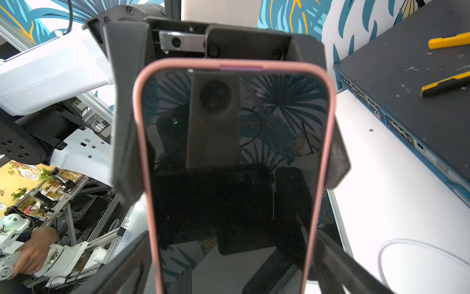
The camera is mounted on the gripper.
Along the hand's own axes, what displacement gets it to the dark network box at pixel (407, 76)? 32.2 cm right, 5.7 cm up, 26.4 cm forward
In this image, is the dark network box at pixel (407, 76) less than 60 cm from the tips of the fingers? Yes
